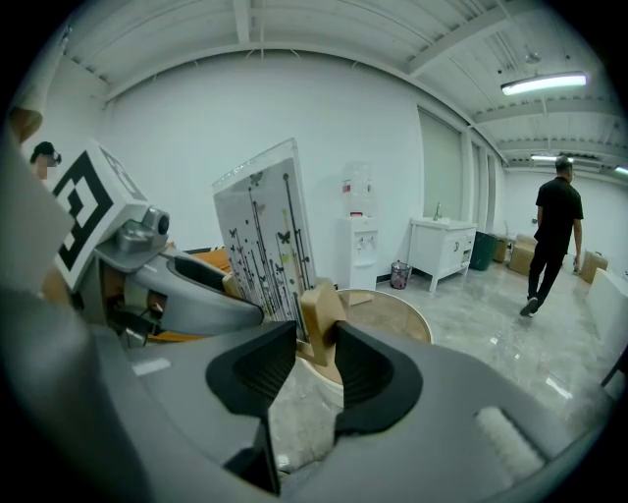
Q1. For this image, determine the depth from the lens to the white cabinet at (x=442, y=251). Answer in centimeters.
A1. ~124.5 centimetres

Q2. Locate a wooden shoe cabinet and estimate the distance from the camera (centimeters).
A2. I can't find the wooden shoe cabinet in this picture.

